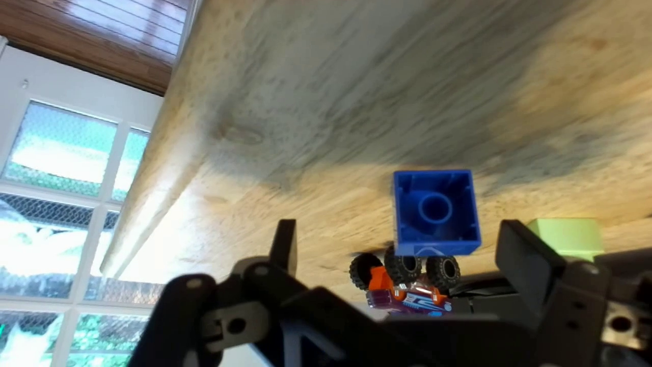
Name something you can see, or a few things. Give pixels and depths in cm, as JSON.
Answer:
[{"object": "block", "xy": [435, 209], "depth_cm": 15.6}]

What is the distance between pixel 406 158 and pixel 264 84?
6.6 cm

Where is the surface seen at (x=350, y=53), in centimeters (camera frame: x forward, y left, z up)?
(9.5, -0.5, 3.4)

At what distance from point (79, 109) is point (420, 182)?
1663 mm

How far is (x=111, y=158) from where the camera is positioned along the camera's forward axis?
4.868 feet

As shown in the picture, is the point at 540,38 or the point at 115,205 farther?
the point at 115,205

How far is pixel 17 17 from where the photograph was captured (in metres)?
1.273

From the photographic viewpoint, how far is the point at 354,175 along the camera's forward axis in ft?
0.537

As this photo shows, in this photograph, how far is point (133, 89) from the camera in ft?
5.186

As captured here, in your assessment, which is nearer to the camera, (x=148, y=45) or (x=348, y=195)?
(x=348, y=195)

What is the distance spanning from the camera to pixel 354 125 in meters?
0.127

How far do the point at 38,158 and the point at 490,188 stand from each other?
1657 millimetres

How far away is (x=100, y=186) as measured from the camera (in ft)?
4.732

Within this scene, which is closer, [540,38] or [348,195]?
[540,38]

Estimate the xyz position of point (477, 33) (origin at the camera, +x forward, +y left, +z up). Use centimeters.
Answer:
(8.8, -3.5, 3.6)

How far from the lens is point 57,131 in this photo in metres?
1.428

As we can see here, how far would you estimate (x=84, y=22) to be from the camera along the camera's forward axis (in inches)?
51.10

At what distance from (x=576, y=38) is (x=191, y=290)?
4.63 inches
